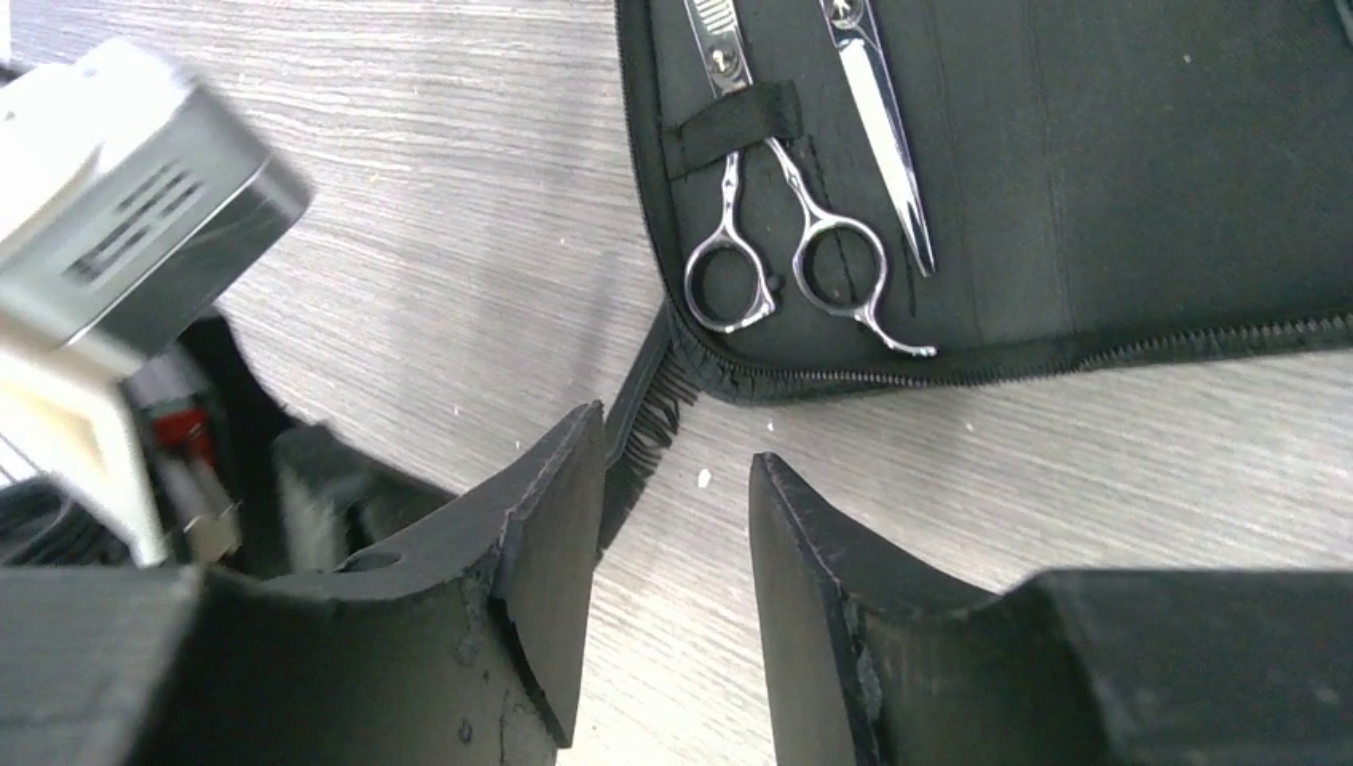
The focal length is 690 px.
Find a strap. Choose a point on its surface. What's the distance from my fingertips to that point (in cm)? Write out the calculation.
Where the fingertips would meet: at (665, 463), depth ≈ 14.9 cm
Strap: at (753, 115), depth ≈ 19.4 cm
Ahead = object depth − fingertip depth = 19.4 − 14.9 = 4.5 cm
Right of the fingertips ≈ 2.4 cm
Down from the fingertips ≈ -9.3 cm
Distance = √(ahead² + right² + down²) = √(4.5² + 2.4² + (-9.3)²) = 10.6 cm
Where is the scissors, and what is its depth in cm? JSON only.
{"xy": [734, 78], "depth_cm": 20.2}
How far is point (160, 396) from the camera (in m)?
0.129
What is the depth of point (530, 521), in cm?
9.8
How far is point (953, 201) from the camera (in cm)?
17.7
